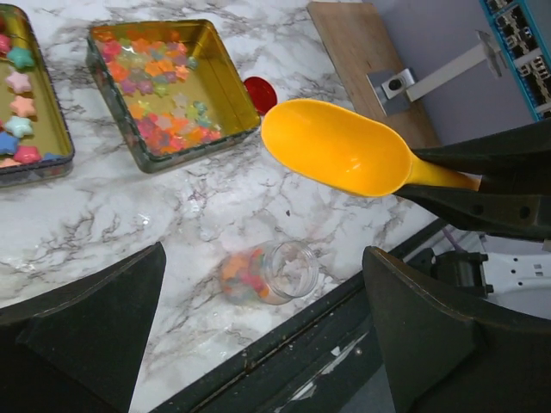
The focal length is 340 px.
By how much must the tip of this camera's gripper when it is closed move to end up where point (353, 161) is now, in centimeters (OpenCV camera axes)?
(6.6, -5.8, 11.8)

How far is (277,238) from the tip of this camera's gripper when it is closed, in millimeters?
358

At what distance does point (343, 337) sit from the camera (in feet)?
1.726

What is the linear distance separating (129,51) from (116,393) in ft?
1.449

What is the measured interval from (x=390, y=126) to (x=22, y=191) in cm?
64.1

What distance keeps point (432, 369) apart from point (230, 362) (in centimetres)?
38.7

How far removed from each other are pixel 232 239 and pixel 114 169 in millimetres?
172

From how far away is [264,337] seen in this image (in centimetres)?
45.9

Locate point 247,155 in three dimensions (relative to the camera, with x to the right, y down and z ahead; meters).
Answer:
(-0.047, -0.084, 0.514)

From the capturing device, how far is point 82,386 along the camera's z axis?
0.086 meters

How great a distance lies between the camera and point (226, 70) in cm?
47.4

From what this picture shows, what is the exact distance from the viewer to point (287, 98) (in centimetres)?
58.9

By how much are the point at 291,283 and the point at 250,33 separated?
0.451 m

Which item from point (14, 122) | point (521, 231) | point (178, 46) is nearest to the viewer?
point (521, 231)

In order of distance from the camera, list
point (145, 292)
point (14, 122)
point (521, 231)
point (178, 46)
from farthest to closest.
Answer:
1. point (178, 46)
2. point (14, 122)
3. point (521, 231)
4. point (145, 292)

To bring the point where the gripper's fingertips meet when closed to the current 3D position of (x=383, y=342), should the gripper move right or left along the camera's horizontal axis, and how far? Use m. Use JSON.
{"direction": "right", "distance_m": 0.045}

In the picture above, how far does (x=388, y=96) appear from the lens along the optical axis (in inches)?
27.92

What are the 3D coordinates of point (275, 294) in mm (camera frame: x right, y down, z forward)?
(-3, 88, 352)

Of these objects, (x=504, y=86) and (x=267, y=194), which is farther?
(x=504, y=86)

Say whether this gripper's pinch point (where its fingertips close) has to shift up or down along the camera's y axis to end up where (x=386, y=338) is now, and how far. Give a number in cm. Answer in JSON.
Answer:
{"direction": "down", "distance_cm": 2.7}

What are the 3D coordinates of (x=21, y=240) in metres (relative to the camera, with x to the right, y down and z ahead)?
(-0.262, 0.030, 0.340)

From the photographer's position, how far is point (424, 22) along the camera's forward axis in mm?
755

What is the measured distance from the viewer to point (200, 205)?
0.454 meters

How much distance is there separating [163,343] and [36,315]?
34.9 centimetres

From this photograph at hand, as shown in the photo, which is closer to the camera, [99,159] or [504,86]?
[99,159]

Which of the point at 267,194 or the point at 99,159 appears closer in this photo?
the point at 99,159

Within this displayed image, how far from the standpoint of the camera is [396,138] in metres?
0.260
